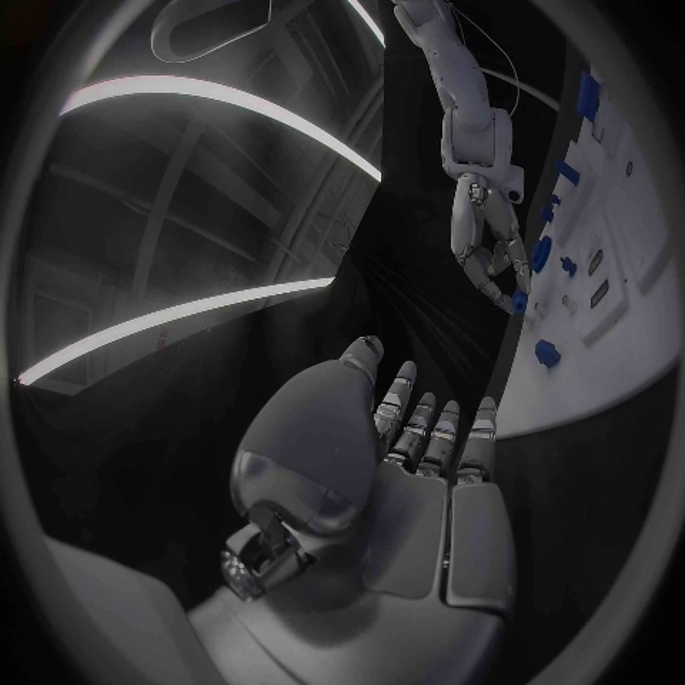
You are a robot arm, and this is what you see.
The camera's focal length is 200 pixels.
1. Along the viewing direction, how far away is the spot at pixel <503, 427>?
0.15 m
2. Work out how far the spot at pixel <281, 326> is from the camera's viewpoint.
1.07 m
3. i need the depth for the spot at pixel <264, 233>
2.08 m
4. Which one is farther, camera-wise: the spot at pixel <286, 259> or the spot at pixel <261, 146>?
The spot at pixel <286, 259>
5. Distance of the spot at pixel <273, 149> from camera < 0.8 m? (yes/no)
No
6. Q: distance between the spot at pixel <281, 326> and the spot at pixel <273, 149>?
1.78 m
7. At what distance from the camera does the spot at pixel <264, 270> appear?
2.28 m
